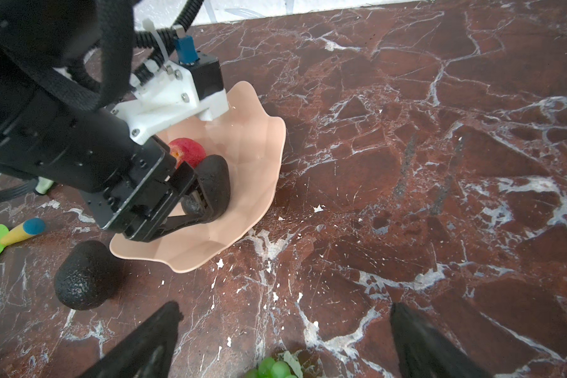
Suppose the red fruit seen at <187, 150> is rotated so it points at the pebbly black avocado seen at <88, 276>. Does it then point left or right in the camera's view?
Left

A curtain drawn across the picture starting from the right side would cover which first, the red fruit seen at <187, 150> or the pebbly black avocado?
The red fruit

